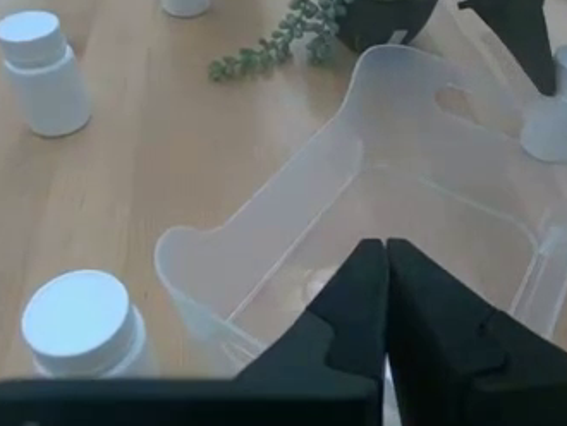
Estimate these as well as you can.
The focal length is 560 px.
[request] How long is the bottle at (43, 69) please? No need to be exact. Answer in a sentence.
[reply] Tip to tip, the bottle at (43, 69) measures about 3 inches.
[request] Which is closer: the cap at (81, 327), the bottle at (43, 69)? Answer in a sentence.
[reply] Between the bottle at (43, 69) and the cap at (81, 327), the nearer to the camera turns out to be the cap.
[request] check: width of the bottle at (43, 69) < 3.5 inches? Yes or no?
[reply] yes
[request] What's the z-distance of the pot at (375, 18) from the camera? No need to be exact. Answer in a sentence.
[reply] Looking through the camera, the pot at (375, 18) is about 16 inches away.
